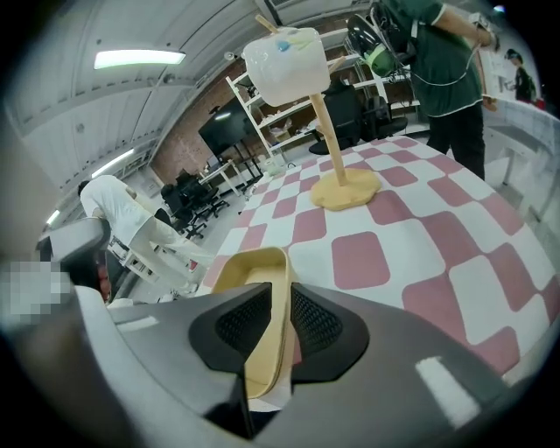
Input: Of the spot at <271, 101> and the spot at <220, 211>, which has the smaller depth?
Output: The spot at <271, 101>
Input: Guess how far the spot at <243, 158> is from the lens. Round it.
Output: About 9 ft
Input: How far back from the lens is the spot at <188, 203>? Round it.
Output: About 9 ft
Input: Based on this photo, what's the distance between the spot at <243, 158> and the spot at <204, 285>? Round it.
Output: About 9 ft
